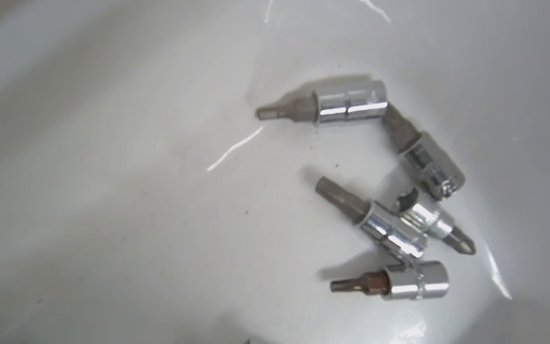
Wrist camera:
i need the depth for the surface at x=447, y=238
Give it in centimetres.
Seen from the camera, the surface at x=447, y=238 lies at a depth of 10.6 cm.
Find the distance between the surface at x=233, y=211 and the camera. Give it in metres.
Relative to the camera, the surface at x=233, y=211 sits at a depth of 0.095 m.
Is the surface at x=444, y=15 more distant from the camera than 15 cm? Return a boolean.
false
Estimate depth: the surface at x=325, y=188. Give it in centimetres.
The camera sees the surface at x=325, y=188 at a depth of 10.0 cm.
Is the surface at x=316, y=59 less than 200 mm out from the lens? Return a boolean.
true
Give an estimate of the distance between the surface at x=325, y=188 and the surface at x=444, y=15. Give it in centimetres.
From the surface at x=325, y=188 to the surface at x=444, y=15 it is 6.5 cm.
